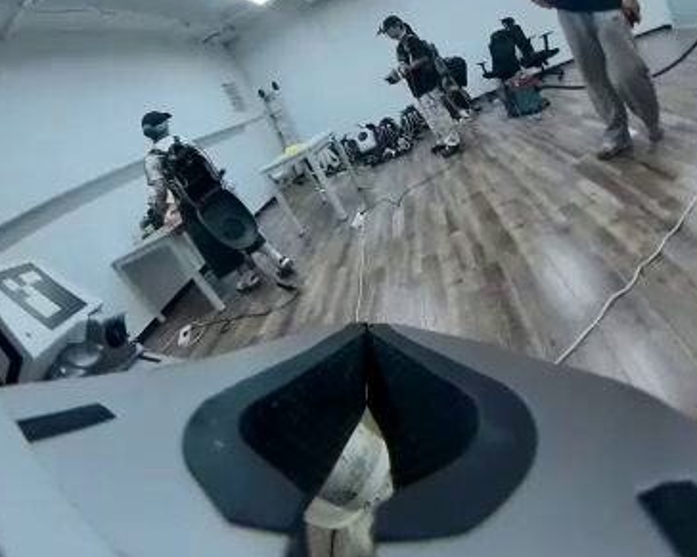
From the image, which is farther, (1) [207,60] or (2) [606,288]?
(1) [207,60]

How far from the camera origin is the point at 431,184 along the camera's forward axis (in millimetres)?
2349

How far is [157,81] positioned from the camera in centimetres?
278.6

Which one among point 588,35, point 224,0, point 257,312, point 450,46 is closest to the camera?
point 588,35

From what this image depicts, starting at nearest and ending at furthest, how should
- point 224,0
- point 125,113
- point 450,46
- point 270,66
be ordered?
point 125,113, point 224,0, point 450,46, point 270,66

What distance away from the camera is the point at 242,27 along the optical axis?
12.442 feet

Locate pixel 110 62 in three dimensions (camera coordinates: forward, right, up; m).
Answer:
(2.143, -2.824, 2.185)

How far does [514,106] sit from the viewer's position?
8.303 ft

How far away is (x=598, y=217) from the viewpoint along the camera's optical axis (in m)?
1.095

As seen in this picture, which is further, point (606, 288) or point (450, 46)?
point (450, 46)

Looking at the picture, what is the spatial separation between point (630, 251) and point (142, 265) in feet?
11.975

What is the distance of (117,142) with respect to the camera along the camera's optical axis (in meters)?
2.383

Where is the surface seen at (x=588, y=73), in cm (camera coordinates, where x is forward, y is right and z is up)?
(104.0, 138.5, 104.7)

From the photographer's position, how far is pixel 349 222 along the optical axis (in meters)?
2.591

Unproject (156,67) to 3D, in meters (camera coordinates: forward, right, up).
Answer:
(2.732, -2.639, 2.540)

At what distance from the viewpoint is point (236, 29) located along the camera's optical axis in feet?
12.284

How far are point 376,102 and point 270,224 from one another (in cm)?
288.2

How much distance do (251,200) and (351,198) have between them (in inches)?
80.82

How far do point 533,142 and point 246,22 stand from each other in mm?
5113

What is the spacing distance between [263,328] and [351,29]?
4.752 metres

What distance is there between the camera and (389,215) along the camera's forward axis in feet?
7.535

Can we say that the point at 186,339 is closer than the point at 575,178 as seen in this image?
No

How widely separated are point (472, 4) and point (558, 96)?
235.4 centimetres
